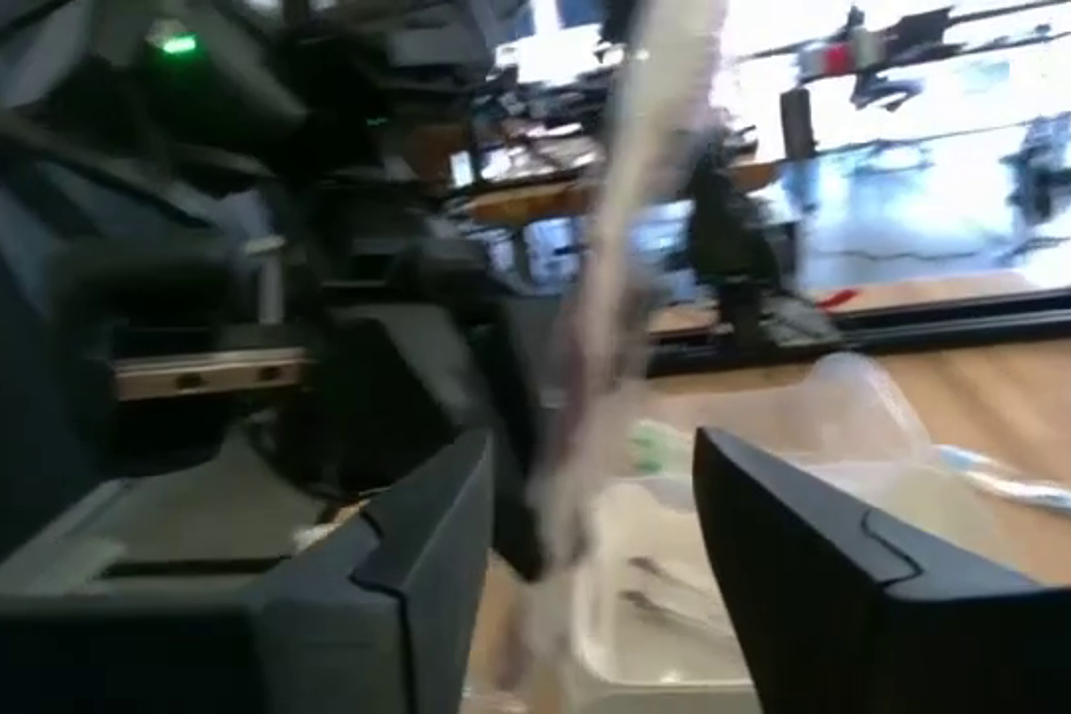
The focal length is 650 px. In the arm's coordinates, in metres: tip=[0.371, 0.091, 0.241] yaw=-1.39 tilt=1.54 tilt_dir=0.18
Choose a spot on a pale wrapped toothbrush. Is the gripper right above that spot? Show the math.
Pale wrapped toothbrush: at (613, 260)
Where the gripper would land: below the picture
Offset right in the picture ≈ 0.009 m
Offset up in the picture ≈ 0.030 m
Picture right, in the arm's axes = (cos(yaw), sin(yaw)) = (cos(-1.39), sin(-1.39)) = (0.180, -0.984)
Picture up, in the arm's axes = (-sin(yaw), cos(yaw)) = (0.984, 0.180)
Move = offset right × picture right + offset up × picture up = 0.009 × (0.180, -0.984) + 0.030 × (0.984, 0.180) = (0.031, -0.003) m
New position = tip + move = (0.371, 0.091) + (0.031, -0.003) = (0.402, 0.088) m
Distance to move = √(0.031² + (-0.003)²) = 0.031 m
Lined up (within 0.02 m)? 0.031 ≥ 0.02, so no
